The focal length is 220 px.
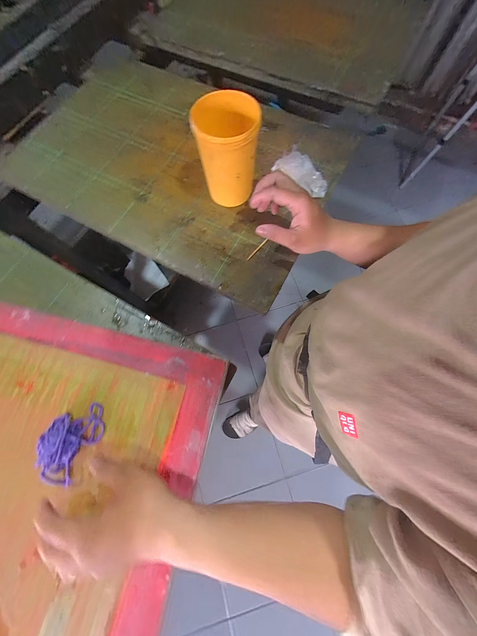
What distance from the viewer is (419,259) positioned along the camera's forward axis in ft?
0.634

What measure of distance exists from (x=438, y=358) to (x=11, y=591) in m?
0.459

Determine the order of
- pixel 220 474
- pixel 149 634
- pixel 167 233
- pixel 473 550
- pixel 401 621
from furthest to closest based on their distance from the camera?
pixel 220 474
pixel 167 233
pixel 149 634
pixel 401 621
pixel 473 550

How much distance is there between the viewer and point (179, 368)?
29.2 centimetres

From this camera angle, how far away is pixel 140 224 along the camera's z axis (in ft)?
1.254

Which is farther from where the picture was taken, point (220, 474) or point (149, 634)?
point (220, 474)

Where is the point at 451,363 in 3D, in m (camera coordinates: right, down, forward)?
(0.129, 0.027, 0.137)

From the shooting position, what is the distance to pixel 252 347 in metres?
1.244

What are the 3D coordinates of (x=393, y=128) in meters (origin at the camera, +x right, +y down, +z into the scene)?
(1.262, -1.553, 1.776)

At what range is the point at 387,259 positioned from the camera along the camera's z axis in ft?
0.797

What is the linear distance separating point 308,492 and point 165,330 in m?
1.188

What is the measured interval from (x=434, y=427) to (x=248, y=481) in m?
1.196

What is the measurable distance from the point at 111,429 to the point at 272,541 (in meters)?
0.207

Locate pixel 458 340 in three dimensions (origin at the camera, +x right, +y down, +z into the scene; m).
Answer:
(0.133, 0.013, 0.137)

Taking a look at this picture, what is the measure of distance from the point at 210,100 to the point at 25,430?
1.590 feet

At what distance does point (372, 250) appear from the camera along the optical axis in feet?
1.034

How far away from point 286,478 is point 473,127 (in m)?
2.528

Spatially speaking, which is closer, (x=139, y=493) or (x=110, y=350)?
(x=139, y=493)

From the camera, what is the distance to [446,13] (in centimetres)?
127.4

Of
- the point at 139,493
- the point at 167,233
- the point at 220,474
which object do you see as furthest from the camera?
the point at 220,474

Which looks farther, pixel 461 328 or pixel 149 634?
pixel 149 634

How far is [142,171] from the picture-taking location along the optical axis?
40.7 cm

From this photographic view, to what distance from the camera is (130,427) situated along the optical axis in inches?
10.88
